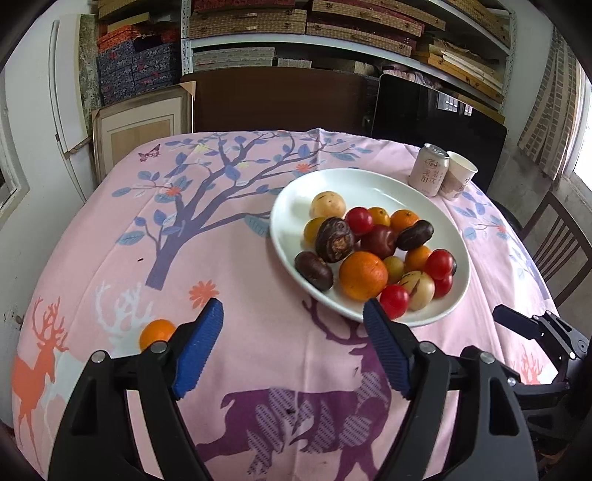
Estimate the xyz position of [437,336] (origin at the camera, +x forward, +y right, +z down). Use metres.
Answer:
(0.192, 0.153, 0.098)

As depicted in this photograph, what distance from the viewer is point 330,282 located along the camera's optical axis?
19.9cm

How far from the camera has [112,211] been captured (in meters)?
0.278

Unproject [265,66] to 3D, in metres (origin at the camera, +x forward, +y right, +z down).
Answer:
(0.800, -0.124, -0.805)

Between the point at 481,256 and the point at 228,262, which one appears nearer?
the point at 228,262

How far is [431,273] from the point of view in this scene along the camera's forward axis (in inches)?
7.76

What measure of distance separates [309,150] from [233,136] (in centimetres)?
18.3

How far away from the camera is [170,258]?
23.8cm

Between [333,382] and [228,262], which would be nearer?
[333,382]

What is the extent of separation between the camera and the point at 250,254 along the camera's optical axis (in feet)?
0.818

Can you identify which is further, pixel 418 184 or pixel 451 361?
pixel 418 184

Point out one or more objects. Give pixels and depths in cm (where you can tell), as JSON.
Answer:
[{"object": "drink can", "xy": [429, 167], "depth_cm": 33.9}, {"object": "white plate", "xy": [296, 192], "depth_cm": 29.5}, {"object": "small orange", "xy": [157, 332], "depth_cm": 15.2}, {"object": "paper cup", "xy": [459, 175], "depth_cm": 33.2}, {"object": "wooden chair", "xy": [562, 243]}]

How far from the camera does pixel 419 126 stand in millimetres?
899

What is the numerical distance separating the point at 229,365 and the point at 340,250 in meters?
0.143

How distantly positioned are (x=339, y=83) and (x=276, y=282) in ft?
3.399

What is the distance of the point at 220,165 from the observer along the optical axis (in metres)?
0.384

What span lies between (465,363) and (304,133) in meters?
0.562

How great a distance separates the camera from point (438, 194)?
1.272ft
